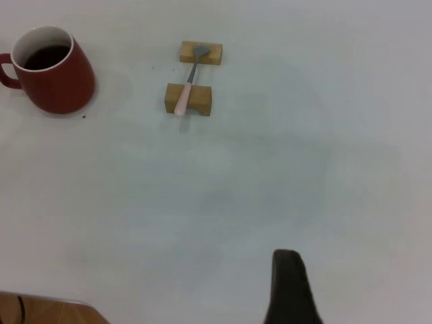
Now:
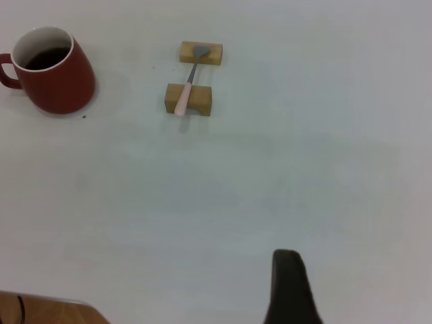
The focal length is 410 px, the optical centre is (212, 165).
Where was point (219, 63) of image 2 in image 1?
[218, 63]
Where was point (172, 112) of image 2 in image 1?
[172, 112]
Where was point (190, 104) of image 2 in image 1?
[189, 104]
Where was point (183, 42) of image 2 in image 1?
[183, 42]
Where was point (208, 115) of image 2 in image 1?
[208, 114]
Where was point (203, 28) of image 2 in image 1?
[203, 27]
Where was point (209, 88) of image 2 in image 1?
[209, 87]
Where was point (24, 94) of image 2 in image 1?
[24, 94]
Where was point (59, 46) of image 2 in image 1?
[58, 46]
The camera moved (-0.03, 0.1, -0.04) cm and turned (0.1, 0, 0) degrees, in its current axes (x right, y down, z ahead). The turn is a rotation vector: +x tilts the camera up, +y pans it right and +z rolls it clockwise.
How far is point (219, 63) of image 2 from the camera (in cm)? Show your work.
In image 1: (218, 63)
Lens distortion: small
Without the rotation = (218, 63) rotated by (-0.1, 0, 0) degrees = (218, 64)
Parallax in x = 218 − 219 = -1 px, too small to triangulate
Depth by eye ≈ 61.0 cm
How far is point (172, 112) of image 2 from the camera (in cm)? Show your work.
In image 1: (172, 112)
Lens distortion: small
Without the rotation = (172, 112) rotated by (-0.1, 0, 0) degrees = (172, 113)
Parallax in y = 113 − 112 = 1 px, too small to triangulate
Depth by eye ≈ 57.1 cm
